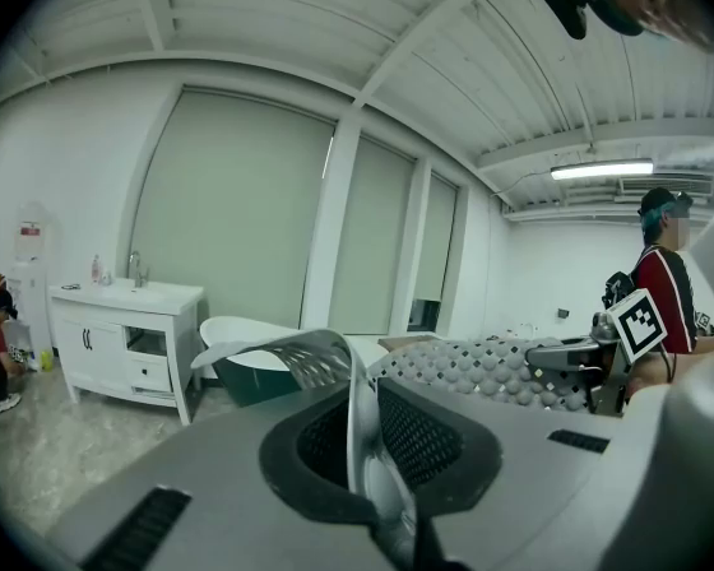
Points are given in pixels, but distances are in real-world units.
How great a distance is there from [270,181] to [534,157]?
8.854ft

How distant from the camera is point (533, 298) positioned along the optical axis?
2411 millimetres

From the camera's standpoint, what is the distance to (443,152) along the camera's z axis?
1946 mm

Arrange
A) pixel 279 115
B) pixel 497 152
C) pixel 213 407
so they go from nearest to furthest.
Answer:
pixel 213 407 → pixel 279 115 → pixel 497 152

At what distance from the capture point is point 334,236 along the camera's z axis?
5.341 ft

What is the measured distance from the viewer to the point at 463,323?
247.4cm

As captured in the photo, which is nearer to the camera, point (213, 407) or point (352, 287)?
point (213, 407)

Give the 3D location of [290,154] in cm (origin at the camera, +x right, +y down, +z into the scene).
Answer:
(-61.0, -115.7, 148.1)

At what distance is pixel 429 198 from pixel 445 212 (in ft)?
1.145

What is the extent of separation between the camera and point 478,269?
8.147ft

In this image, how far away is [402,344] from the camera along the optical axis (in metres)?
1.581

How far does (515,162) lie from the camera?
5.132 feet

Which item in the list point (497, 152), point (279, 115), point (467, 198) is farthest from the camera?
point (467, 198)

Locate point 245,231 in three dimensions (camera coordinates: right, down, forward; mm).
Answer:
(-918, -440, 1442)

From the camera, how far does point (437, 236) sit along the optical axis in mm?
2338

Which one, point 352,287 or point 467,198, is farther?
point 467,198

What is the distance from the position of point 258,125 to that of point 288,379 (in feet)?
6.533

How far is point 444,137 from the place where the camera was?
170.1cm

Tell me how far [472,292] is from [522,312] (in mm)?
1160

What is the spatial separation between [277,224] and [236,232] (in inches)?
13.42

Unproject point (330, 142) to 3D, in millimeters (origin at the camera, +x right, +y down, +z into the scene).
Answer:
(-273, -1388, 1607)

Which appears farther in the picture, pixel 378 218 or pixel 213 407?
pixel 378 218

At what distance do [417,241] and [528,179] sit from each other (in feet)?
6.857
